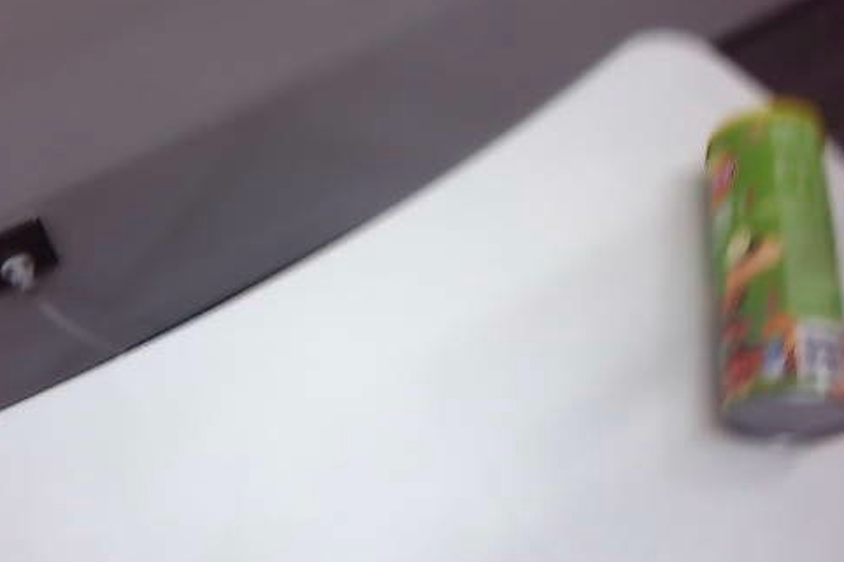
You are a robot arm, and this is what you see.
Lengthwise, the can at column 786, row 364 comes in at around 206 millimeters.
